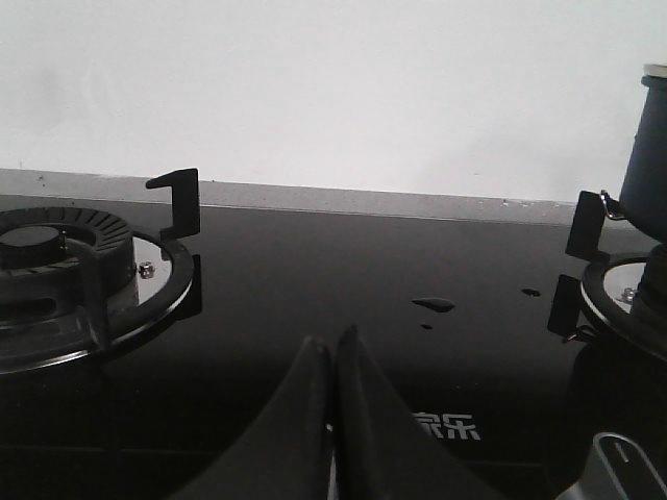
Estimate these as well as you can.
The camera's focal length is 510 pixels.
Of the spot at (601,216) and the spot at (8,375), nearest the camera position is the spot at (8,375).
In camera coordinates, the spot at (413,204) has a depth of 52 cm.
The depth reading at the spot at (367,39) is 50 cm.
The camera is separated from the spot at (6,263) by 27 cm.
